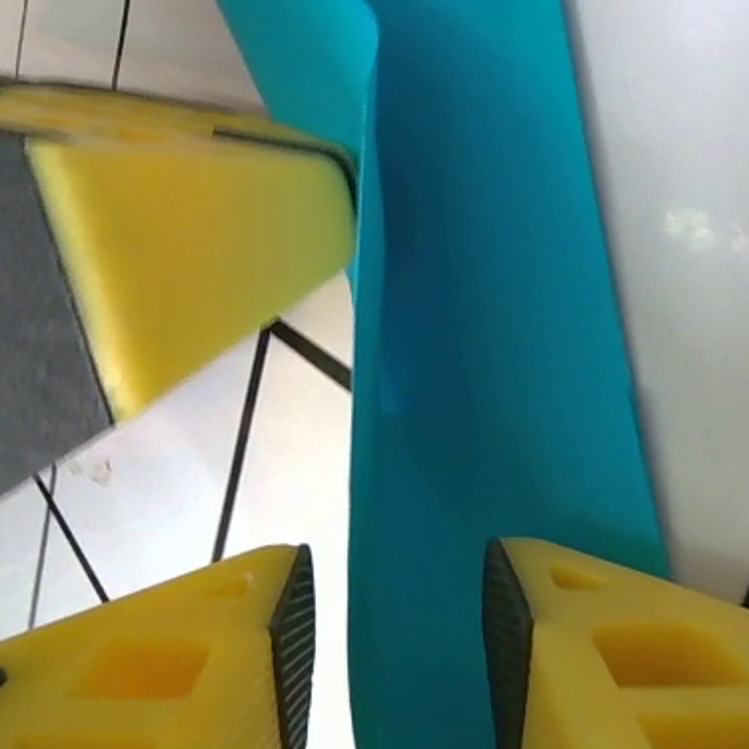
Which way is the paper located at (484, 306), left or right of the gripper jaws?
(1) right
(2) left
=> (1)
What's the along-axis gap between the gripper tips and the paper located at (484, 306)?
(1) 6.3 cm
(2) 2.9 cm
=> (2)
Looking through the gripper camera, what's the vertical distance between the gripper's aim line and the paper located at (484, 306)?
(1) down 2.2 cm
(2) up 2.2 cm
=> (2)
